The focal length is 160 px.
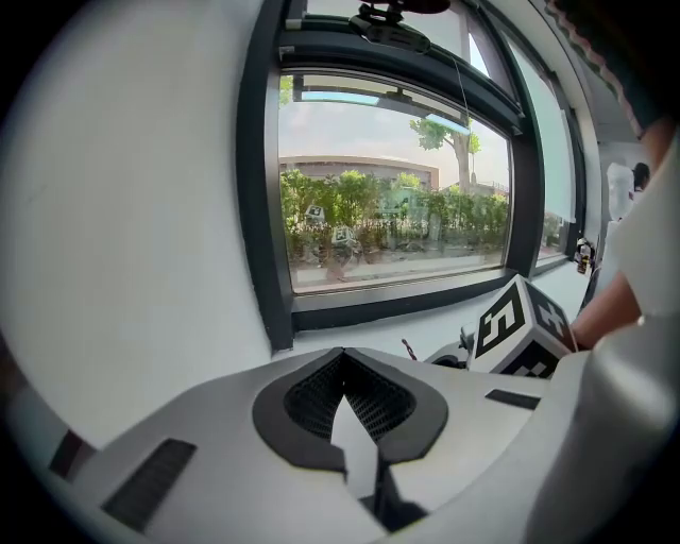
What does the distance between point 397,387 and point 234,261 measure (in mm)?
216

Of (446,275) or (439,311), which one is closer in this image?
(439,311)

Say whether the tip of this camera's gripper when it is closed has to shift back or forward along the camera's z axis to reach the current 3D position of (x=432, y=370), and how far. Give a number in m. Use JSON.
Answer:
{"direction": "back", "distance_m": 0.043}

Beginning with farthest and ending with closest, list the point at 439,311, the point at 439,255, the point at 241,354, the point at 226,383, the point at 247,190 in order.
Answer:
the point at 439,255, the point at 439,311, the point at 247,190, the point at 241,354, the point at 226,383

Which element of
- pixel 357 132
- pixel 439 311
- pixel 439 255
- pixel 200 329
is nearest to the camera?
pixel 200 329

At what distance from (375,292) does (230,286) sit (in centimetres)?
31.7

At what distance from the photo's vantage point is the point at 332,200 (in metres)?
0.350

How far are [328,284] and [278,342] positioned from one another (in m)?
0.190

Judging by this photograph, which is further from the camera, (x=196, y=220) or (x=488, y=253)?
(x=488, y=253)

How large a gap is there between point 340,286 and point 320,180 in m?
0.265

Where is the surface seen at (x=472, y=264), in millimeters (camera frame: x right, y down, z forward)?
(485, -29, 501)

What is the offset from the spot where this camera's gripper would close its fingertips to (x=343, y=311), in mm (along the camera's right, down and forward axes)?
(-4, 35, 235)

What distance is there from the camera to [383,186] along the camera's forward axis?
14.19 inches

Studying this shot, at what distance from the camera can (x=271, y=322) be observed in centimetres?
26.5

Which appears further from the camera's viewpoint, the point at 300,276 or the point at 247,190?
the point at 300,276

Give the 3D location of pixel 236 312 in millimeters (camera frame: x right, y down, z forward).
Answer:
(-131, 51, 176)

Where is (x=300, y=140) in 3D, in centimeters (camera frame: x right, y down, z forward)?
(-9.2, -29.1, 29.2)

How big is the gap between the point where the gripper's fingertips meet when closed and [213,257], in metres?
0.159

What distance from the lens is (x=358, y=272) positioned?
1.382 feet

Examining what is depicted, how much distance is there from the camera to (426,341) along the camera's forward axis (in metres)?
0.297

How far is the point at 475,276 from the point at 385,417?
59.2cm

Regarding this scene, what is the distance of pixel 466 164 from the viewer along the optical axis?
0.381 metres

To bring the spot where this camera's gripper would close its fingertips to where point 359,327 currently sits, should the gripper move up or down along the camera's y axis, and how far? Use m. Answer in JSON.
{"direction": "down", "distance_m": 0.074}

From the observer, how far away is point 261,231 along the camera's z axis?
21.5 cm

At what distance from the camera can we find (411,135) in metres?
0.328

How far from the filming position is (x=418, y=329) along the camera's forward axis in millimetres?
332
